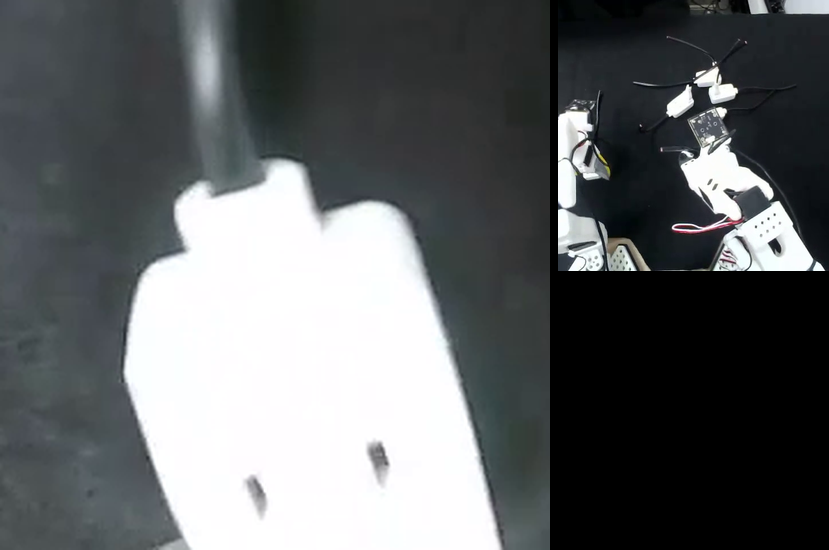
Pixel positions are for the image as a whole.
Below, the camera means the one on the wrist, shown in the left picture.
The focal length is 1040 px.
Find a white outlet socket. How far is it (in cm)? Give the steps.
Location: (319, 475)
Edge pixels: (129, 329), (416, 242)
Size in pixels = √((416 - 129)² + (329 - 242)²) = 300 px
Physical size ≈ 2.7 cm
Depth = focal length × physical size / size in pixels = 1040 × 2.7 / 300 = 9.4 cm
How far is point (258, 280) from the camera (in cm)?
9.2
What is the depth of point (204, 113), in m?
0.088
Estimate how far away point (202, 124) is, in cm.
8.8
